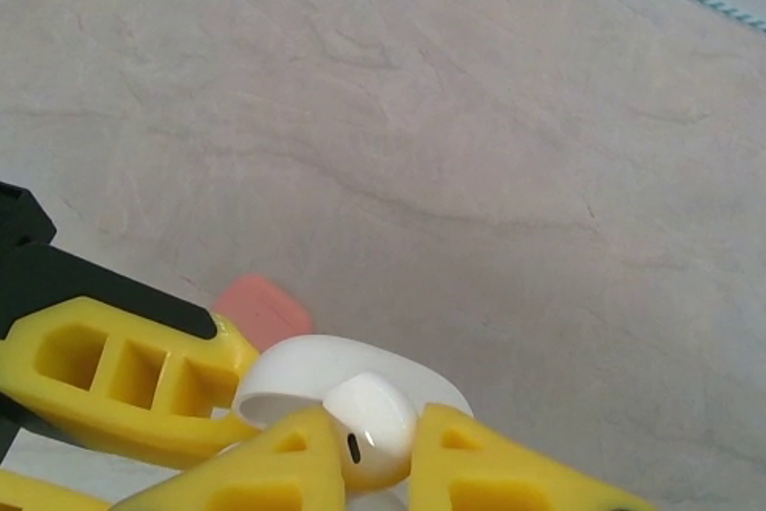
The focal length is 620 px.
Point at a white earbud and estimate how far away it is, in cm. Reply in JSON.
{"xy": [367, 420], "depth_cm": 8.5}
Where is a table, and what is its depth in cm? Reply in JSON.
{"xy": [530, 102], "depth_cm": 48.1}
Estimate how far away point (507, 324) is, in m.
0.384
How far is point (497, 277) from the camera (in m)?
0.401
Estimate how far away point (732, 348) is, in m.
0.375
